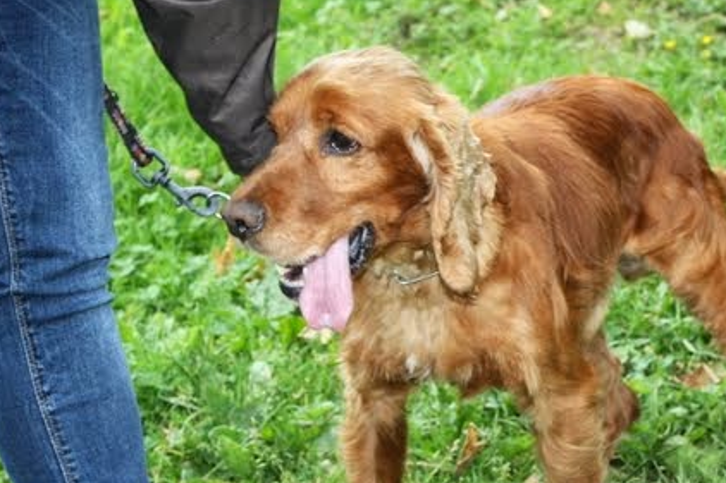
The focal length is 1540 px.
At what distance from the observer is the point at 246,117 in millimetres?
2634

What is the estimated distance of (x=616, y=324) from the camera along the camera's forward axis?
427 centimetres

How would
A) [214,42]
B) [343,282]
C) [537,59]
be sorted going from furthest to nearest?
1. [537,59]
2. [343,282]
3. [214,42]

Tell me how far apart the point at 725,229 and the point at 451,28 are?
8.99 feet

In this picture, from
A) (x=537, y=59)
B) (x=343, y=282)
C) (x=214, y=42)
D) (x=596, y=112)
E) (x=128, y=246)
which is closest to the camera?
(x=214, y=42)

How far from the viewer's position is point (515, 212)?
10.4 ft

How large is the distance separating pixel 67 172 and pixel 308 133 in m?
0.55

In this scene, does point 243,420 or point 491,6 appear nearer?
point 243,420

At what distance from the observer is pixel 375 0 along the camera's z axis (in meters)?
6.63

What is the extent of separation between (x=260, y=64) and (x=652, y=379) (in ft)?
5.91

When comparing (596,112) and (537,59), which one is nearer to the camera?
(596,112)

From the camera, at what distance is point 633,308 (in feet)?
14.1

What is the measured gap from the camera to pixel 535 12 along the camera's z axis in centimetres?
642

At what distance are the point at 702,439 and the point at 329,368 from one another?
975mm

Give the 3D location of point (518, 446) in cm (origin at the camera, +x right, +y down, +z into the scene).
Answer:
(37, 49, 368)

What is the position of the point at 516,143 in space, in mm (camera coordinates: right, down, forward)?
(342, -218, 3403)

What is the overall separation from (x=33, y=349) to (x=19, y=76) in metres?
0.44

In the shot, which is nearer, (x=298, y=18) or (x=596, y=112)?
(x=596, y=112)

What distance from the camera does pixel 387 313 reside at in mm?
3091

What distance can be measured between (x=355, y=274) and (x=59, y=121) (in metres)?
0.77

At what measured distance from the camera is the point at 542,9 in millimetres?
6398

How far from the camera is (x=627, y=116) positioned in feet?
12.0

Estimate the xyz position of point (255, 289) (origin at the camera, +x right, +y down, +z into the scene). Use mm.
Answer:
(-302, 136, 4376)
